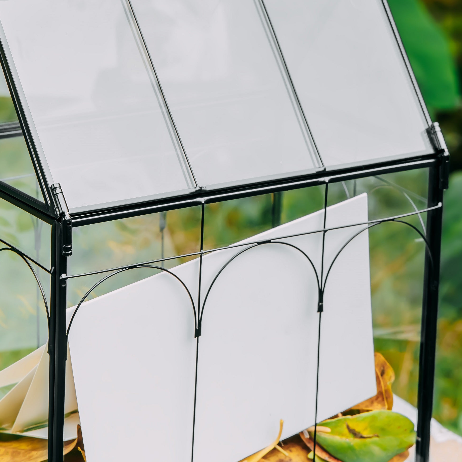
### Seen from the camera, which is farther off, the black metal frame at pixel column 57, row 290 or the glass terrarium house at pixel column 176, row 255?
the glass terrarium house

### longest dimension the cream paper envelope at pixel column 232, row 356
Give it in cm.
17.8 centimeters

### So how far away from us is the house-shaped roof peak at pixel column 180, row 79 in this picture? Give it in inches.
31.5 inches

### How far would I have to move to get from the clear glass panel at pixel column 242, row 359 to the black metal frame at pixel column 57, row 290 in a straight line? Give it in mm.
119 millimeters

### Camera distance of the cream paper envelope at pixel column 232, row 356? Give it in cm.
81.8 centimeters

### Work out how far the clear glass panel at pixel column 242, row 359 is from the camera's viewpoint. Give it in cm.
82.2 centimeters

